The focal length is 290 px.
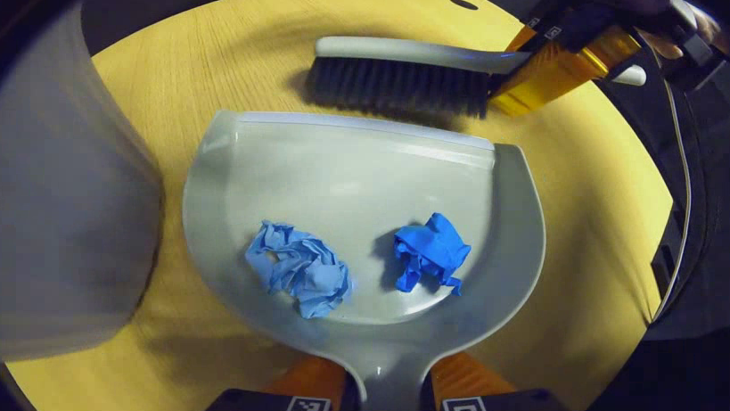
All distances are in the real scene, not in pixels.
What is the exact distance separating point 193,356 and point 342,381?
0.116m

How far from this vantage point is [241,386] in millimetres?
132

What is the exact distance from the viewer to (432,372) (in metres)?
0.091

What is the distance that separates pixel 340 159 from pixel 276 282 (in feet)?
0.277

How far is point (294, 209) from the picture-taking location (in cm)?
15.4

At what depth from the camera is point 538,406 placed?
0.171ft

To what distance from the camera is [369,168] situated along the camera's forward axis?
0.164 m

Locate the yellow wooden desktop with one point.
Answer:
[208, 62]

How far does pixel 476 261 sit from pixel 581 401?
0.239m

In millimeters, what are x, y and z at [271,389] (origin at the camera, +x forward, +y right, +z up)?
(80, -36, -75)

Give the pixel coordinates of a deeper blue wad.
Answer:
(430, 252)

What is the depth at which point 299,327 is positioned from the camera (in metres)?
0.118

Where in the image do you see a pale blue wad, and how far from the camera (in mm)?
(299, 267), 137 mm

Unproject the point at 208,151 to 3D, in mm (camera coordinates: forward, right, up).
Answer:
(137, -86, 36)

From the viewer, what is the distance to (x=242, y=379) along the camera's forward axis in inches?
5.29

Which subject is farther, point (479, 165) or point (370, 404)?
point (479, 165)

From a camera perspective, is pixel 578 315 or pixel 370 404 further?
pixel 578 315

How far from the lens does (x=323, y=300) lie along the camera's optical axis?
0.134 meters

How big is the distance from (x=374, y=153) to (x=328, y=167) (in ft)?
0.093

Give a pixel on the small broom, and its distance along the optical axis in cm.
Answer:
(400, 76), 16.7 cm
